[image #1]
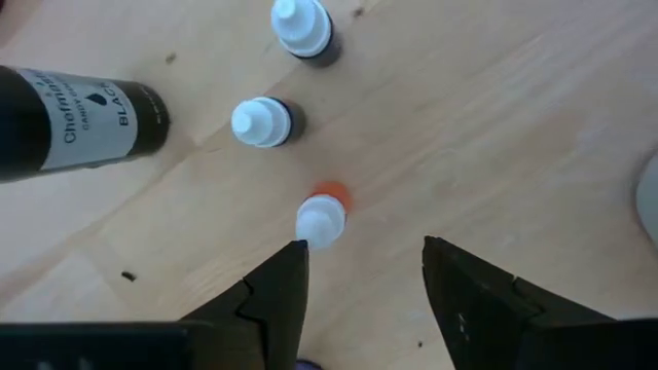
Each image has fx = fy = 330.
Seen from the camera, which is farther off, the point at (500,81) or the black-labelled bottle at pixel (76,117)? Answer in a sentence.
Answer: Looking at the point at (500,81) and the black-labelled bottle at pixel (76,117), the one further back is the point at (500,81).
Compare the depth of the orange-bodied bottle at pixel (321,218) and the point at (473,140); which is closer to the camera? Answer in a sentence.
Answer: Of the orange-bodied bottle at pixel (321,218) and the point at (473,140), the one in front from the camera's view is the orange-bodied bottle at pixel (321,218).
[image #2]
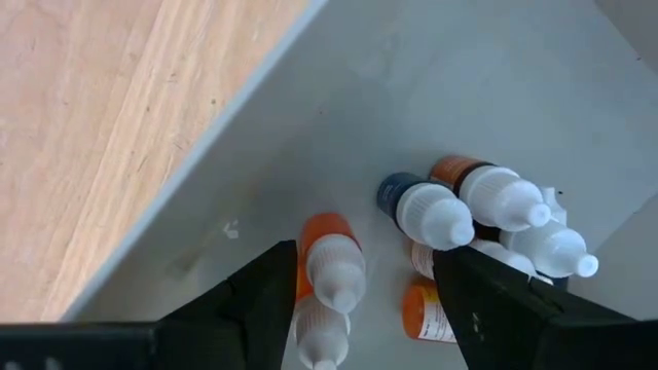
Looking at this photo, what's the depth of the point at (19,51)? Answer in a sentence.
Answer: The distance between the camera and the point at (19,51) comes out to 0.109 meters.
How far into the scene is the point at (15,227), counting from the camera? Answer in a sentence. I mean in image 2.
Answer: In camera coordinates, the point at (15,227) has a depth of 0.119 meters.
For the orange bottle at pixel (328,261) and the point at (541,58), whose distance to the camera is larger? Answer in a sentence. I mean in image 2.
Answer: Looking at the orange bottle at pixel (328,261) and the point at (541,58), the one further back is the point at (541,58).
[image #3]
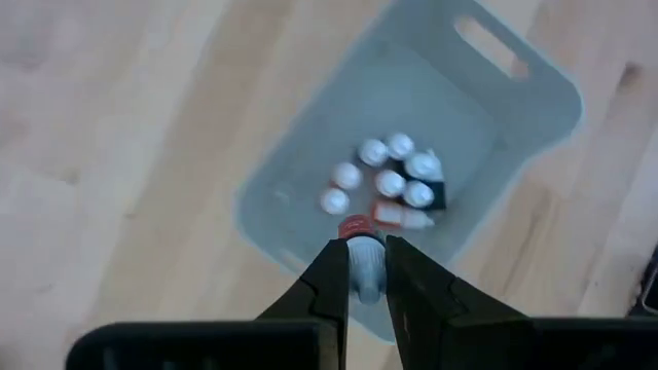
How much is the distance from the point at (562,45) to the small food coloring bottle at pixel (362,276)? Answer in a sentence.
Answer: The point at (562,45) and the small food coloring bottle at pixel (362,276) are 0.308 meters apart.
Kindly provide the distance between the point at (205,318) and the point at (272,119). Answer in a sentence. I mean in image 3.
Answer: The distance of the point at (205,318) from the point at (272,119) is about 0.166 meters.
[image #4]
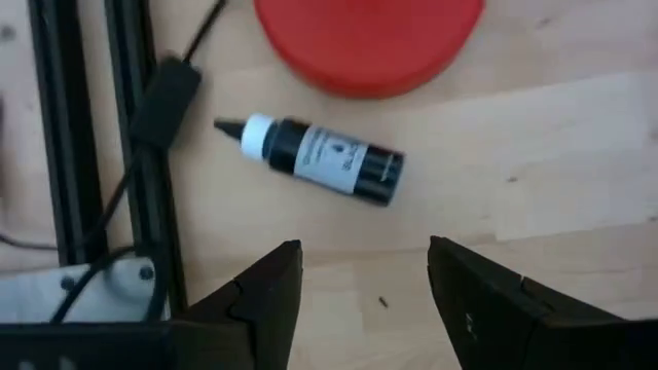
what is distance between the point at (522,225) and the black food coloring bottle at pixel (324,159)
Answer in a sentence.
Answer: As the crow flies, the point at (522,225) to the black food coloring bottle at pixel (324,159) is 0.134 meters.
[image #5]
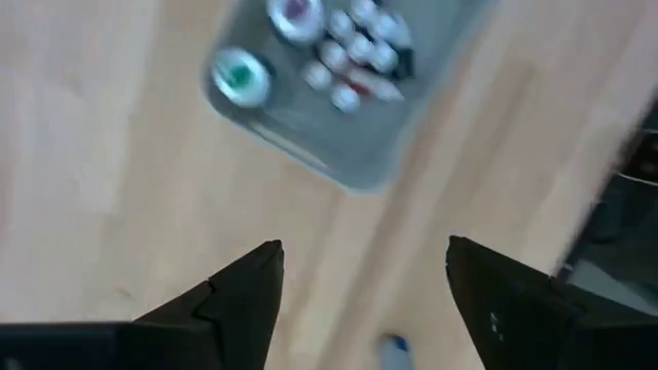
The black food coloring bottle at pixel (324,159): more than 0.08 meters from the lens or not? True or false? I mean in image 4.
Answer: True
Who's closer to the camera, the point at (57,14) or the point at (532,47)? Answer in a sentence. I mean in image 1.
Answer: Depth-wise, of the point at (57,14) and the point at (532,47), the nearer is the point at (532,47).
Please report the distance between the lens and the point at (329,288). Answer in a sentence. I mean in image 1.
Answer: The point at (329,288) lies at roughly 0.160 meters from the camera.
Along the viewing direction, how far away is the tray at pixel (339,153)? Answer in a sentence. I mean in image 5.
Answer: The depth of the tray at pixel (339,153) is 0.295 meters.
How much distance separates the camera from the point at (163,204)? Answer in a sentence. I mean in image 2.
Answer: Measured from the camera, the point at (163,204) is 0.120 meters away.
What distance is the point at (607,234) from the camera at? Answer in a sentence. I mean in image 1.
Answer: Looking through the camera, the point at (607,234) is about 0.139 meters away.
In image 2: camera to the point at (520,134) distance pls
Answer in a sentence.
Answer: The point at (520,134) sits 0.124 meters from the camera.
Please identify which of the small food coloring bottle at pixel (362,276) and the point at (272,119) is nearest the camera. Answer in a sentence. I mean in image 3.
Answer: Of the small food coloring bottle at pixel (362,276) and the point at (272,119), the lower depth value goes to the small food coloring bottle at pixel (362,276).
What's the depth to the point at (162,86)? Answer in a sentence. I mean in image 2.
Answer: The scene depth at the point at (162,86) is 0.114 meters.
